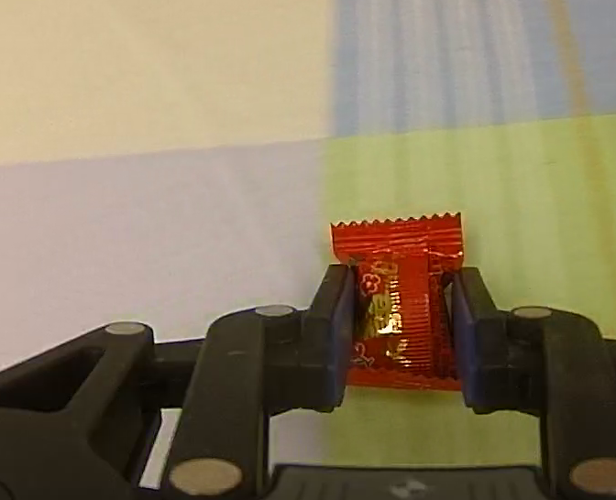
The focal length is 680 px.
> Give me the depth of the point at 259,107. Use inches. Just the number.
8.2
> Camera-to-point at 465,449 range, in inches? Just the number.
6.4
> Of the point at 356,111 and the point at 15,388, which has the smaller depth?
point at 15,388
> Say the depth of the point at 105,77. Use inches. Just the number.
8.7
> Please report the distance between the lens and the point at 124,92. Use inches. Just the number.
8.5
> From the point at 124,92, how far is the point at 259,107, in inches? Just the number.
1.9
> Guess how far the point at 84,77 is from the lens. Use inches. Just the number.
8.7
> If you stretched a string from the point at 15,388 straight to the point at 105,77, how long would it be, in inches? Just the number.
6.2
